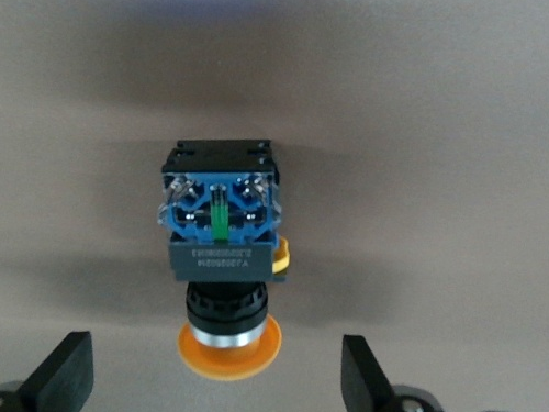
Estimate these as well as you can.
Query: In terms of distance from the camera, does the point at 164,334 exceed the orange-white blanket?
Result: no orange-white blanket in view
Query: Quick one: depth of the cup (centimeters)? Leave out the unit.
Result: not in the image
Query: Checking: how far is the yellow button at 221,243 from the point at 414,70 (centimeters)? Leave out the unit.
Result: 8.2
